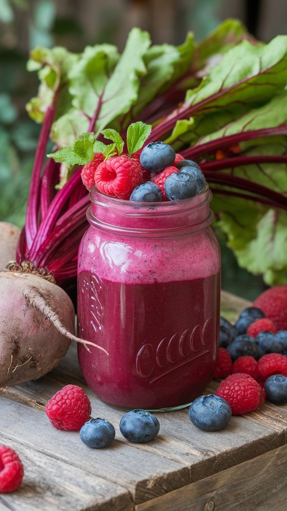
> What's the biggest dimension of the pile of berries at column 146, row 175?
6.9 cm
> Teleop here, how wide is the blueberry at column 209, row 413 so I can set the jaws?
2.4 cm
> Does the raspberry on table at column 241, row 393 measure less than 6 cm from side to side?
yes
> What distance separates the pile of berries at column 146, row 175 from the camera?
50.7 cm
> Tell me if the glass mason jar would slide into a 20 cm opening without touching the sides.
yes
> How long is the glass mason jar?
11.7 cm
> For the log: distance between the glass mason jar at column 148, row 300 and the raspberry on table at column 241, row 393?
8.0 cm
